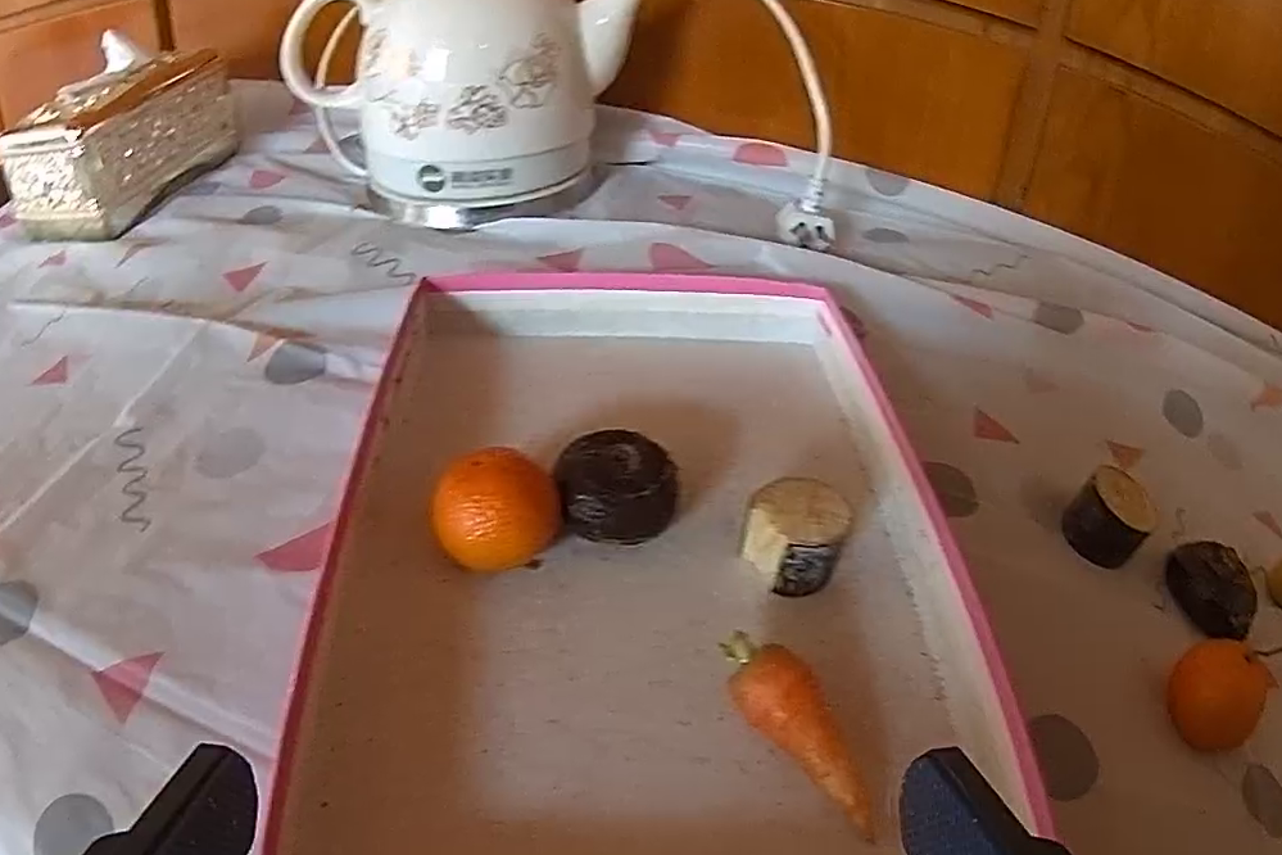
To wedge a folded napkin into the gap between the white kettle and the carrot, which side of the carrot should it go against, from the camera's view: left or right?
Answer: left
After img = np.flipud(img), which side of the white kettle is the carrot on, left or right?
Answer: right
